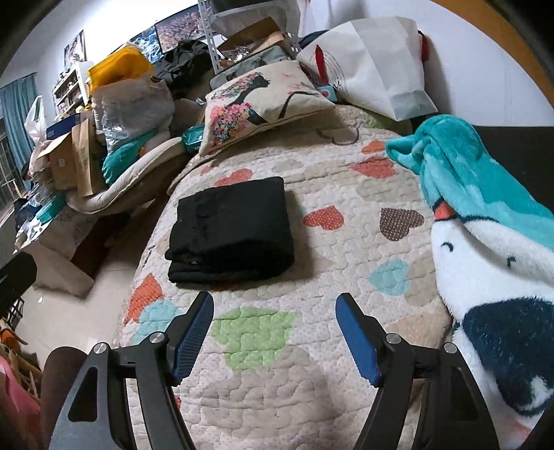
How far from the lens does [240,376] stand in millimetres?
177

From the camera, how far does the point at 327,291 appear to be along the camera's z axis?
24.0 cm

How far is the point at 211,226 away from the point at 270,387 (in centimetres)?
20.9

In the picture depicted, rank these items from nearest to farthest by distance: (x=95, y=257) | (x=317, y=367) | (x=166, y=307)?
(x=317, y=367), (x=166, y=307), (x=95, y=257)

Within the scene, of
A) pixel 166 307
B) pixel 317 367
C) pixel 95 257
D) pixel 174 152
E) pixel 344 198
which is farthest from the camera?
pixel 95 257

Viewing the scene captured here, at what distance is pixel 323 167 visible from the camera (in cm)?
42.8

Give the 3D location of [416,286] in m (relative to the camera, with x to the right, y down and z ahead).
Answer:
(0.169, 0.057, 0.208)

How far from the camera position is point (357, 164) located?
415 millimetres

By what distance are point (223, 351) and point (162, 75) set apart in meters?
1.257

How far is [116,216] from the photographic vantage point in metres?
1.129

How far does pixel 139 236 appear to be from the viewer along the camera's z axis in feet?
3.637

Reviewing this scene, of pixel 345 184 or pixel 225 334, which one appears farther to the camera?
pixel 345 184

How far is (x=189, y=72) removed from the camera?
0.774 metres

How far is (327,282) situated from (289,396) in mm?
140

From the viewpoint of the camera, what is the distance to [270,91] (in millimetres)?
473

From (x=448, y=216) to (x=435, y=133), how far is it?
0.480 feet

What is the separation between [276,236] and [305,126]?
0.462 m

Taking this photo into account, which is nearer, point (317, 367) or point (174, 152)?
point (317, 367)

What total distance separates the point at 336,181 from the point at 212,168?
34.1 centimetres

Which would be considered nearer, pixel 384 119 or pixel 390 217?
pixel 390 217

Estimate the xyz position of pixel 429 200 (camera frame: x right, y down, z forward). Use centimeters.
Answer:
(24.8, -6.0, 27.1)

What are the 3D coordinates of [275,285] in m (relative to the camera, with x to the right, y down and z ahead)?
(0.001, 0.059, 0.262)

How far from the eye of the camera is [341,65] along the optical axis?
458mm
